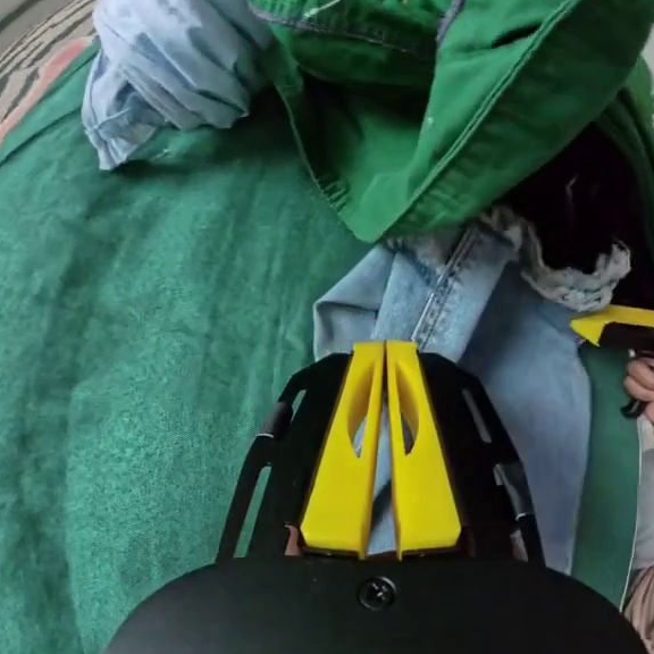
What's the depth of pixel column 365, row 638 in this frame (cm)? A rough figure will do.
4 centimetres
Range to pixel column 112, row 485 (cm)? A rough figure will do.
22 centimetres
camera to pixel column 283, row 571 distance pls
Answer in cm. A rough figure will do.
5 centimetres
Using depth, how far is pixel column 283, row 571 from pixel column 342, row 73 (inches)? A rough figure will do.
13 inches
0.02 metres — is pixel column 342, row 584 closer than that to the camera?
no
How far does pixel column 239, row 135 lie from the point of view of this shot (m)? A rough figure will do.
0.33 metres
